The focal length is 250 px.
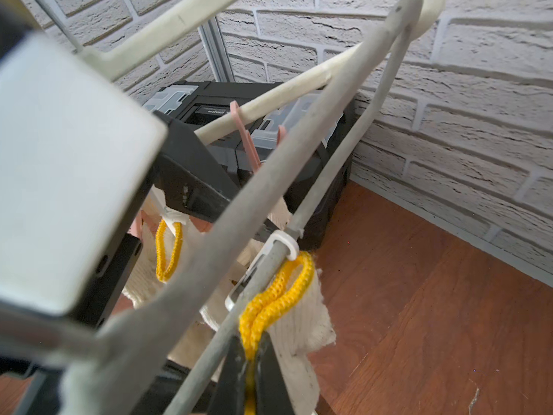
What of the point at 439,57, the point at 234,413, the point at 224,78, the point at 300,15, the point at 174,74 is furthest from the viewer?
the point at 224,78

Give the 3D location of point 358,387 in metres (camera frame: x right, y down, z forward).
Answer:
(0.096, 0.201, 0.314)

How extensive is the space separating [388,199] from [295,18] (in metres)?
0.33

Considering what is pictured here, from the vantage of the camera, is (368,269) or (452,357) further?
(368,269)

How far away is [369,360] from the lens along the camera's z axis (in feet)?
1.08

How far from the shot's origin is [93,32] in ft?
1.44

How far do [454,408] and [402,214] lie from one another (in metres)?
0.24

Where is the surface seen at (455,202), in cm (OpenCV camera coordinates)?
(25.8, -0.8, 39.4)

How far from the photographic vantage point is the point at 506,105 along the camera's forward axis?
29.3 centimetres

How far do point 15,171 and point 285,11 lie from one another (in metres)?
0.50

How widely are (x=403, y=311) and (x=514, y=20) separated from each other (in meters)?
0.31

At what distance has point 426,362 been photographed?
32.0 centimetres

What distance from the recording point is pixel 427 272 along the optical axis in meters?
0.38

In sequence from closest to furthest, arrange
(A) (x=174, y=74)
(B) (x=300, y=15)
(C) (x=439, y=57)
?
(C) (x=439, y=57) → (B) (x=300, y=15) → (A) (x=174, y=74)

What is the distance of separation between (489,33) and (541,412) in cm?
35.7

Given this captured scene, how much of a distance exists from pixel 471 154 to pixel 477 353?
22.4 centimetres

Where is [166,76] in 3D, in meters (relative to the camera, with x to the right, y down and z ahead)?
(-0.261, -0.287, 0.567)

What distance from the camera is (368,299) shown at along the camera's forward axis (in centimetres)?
37.1

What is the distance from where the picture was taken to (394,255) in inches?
15.81

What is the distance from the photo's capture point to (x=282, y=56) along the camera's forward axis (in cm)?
49.3

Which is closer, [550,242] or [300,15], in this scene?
[550,242]

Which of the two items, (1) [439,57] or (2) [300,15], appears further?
(2) [300,15]

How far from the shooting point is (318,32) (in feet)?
1.33
